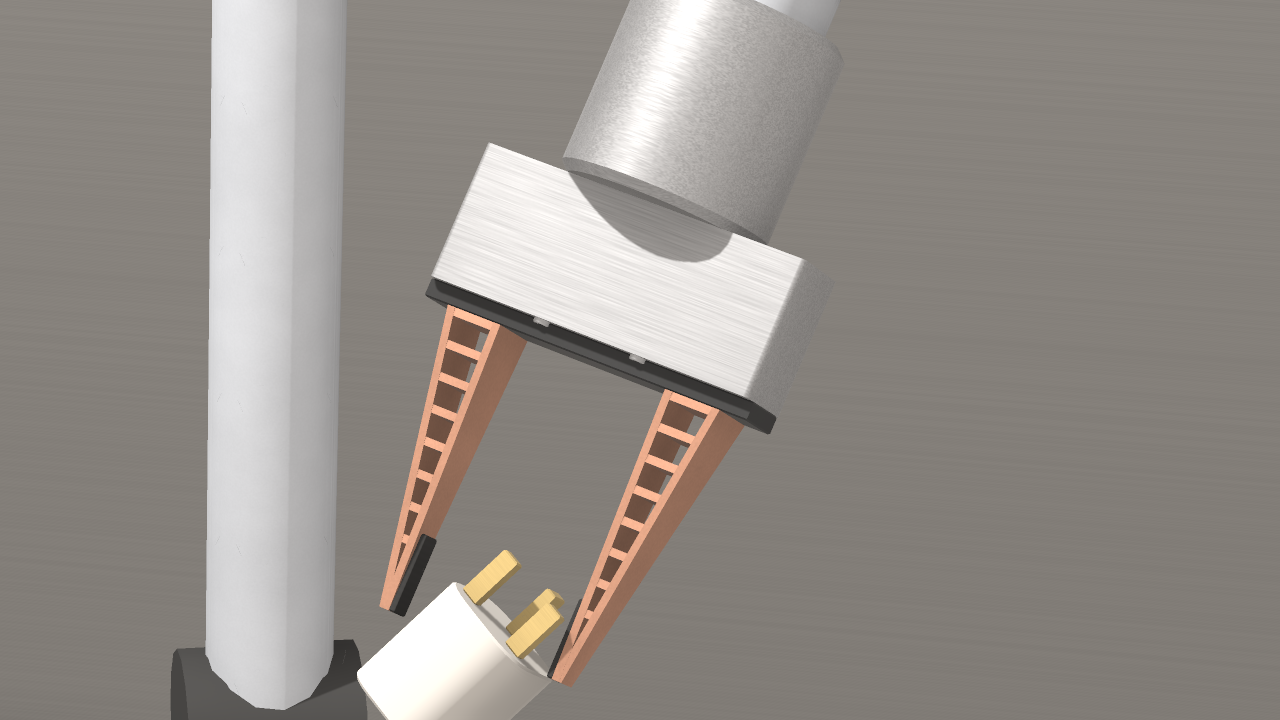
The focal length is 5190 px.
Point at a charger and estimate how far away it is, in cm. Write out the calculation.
Pixel: (465, 654)
Edge pixels: (426, 607), (521, 708)
Apparent size = sqrt((521 - 426)**2 + (708 - 607)**2) = 139 px
Actual size ~ 4.2 cm
Distance = focal length * actual size / apparent size = 5190 * 4.2 / 139 = 156.8 cm
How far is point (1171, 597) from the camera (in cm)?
238.7
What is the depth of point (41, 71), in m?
2.448
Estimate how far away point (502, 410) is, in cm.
243.9
